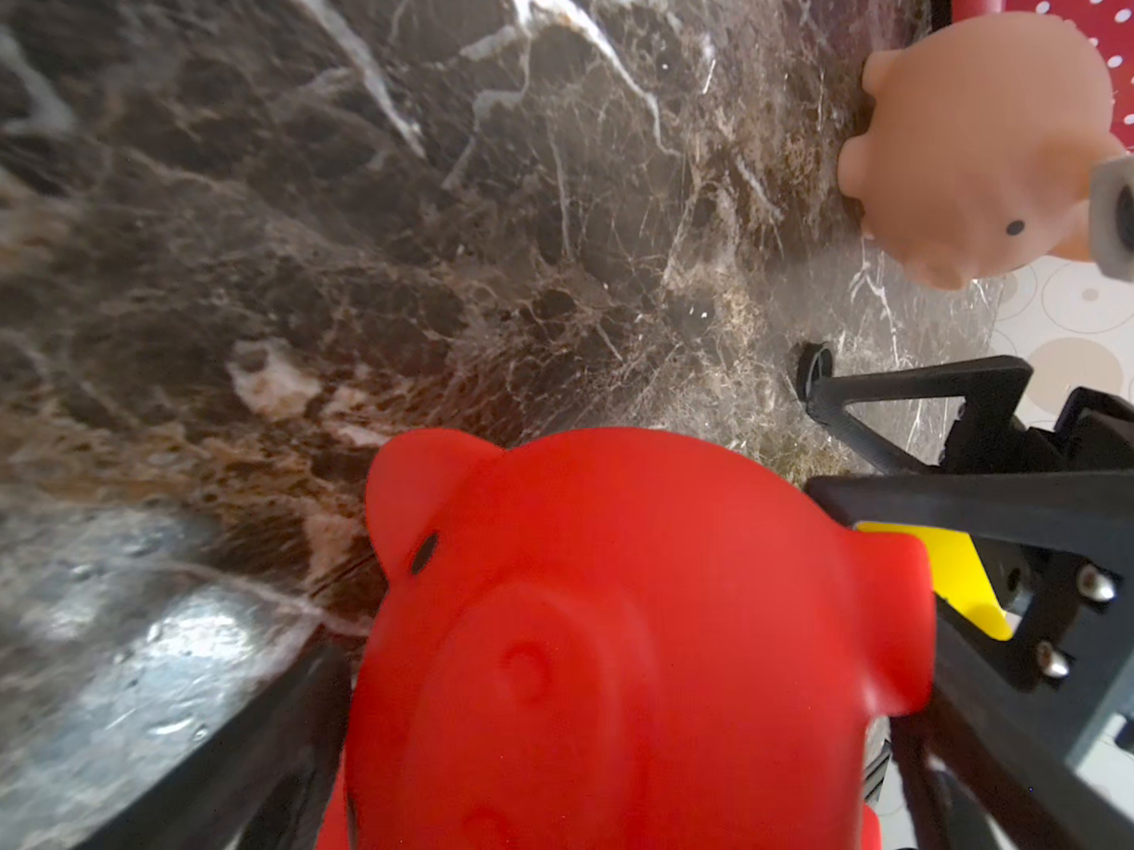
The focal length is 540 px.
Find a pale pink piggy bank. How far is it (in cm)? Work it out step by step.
Location: (965, 172)
Edges: (950, 26), (1006, 271)
Span in pixels = √((1006 - 950)² + (271 - 26)²) = 251 px
Physical span ≈ 11.1 cm
Depth = focal length · physical span / span in pixels = 540 · 11.1 / 251 = 23.9 cm
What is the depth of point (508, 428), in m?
0.152
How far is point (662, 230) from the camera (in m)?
0.187
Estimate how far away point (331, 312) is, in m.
0.112
